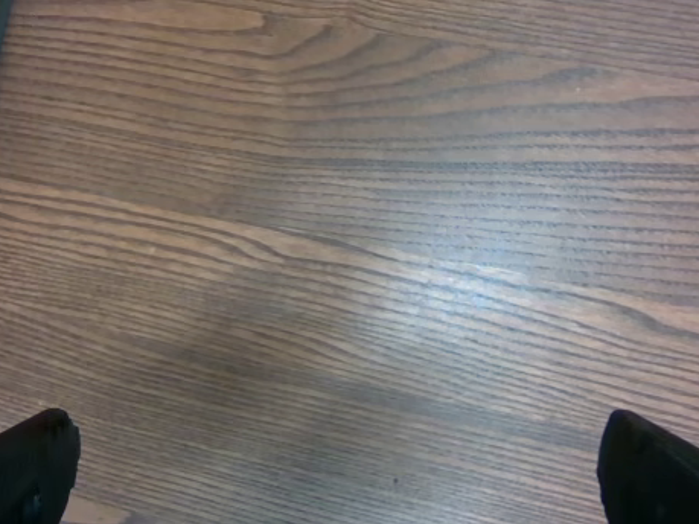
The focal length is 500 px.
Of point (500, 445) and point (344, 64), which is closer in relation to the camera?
point (500, 445)

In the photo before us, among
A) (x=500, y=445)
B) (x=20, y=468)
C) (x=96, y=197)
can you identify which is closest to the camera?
(x=20, y=468)

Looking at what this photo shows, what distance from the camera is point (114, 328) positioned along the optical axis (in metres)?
0.267

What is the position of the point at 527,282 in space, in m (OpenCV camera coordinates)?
(0.093, 0.011, 0.263)

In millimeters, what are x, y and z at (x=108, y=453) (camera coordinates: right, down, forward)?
(-130, 103, 260)

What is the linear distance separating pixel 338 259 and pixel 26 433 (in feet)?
0.646

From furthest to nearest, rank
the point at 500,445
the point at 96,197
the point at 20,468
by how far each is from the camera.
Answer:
1. the point at 96,197
2. the point at 500,445
3. the point at 20,468

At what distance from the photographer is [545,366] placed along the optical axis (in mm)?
258

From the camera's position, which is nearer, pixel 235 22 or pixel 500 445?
pixel 500 445

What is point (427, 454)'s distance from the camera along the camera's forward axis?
255mm

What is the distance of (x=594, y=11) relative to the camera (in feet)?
0.913

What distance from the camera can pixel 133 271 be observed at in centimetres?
27.0

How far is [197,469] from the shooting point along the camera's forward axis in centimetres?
25.8

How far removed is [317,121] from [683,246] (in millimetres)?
205

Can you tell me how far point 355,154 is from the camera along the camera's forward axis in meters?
0.273

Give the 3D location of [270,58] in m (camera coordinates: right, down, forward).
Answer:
(-0.045, -0.116, 0.281)

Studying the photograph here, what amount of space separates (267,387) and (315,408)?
0.028m

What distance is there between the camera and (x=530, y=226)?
0.873 ft

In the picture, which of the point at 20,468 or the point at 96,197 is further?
the point at 96,197

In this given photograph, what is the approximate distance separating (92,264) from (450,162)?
206 millimetres

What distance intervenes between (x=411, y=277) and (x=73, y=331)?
0.188m

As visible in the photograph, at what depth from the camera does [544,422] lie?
0.255 metres

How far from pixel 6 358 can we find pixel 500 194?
0.940 feet
